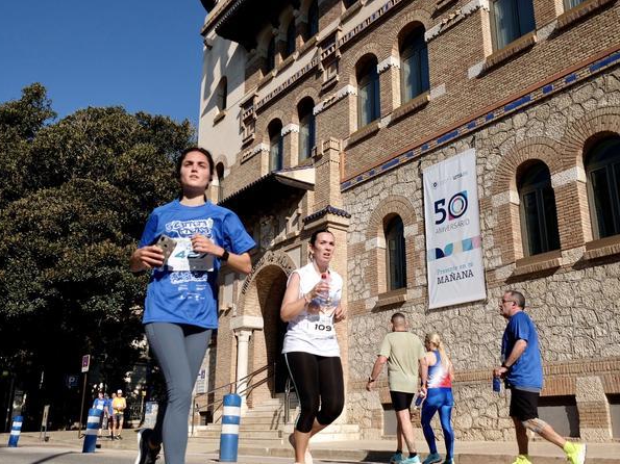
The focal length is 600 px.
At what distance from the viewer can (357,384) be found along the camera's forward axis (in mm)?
13878

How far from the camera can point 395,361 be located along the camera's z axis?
292 inches

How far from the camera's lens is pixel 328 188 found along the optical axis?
16.0 meters

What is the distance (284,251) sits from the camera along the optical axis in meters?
17.2

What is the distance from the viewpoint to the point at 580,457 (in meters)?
5.28

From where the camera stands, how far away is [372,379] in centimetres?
708

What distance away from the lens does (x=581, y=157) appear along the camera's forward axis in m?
10.4

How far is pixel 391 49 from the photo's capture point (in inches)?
600

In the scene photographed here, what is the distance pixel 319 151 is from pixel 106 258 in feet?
28.5

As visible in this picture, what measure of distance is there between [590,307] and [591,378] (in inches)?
44.2

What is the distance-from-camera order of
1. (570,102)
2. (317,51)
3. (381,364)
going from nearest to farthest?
(381,364)
(570,102)
(317,51)

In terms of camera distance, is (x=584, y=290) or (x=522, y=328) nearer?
(x=522, y=328)

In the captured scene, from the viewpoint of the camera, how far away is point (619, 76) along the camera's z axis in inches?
390

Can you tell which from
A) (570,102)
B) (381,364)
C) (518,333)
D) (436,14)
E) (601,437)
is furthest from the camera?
(436,14)

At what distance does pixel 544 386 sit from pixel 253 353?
987 centimetres

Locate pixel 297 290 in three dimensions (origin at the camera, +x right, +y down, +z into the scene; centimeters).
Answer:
(-10, 47, 481)

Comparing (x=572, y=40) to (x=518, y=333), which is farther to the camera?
(x=572, y=40)

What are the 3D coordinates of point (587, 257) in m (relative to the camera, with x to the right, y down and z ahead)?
(4.56, 0.42, 9.71)

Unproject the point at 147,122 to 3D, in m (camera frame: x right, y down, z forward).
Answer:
(-6.94, -4.70, 25.94)

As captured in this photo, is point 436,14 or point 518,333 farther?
point 436,14

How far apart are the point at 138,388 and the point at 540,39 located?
3289cm

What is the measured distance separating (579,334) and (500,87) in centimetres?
523

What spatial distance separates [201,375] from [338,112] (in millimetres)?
9487
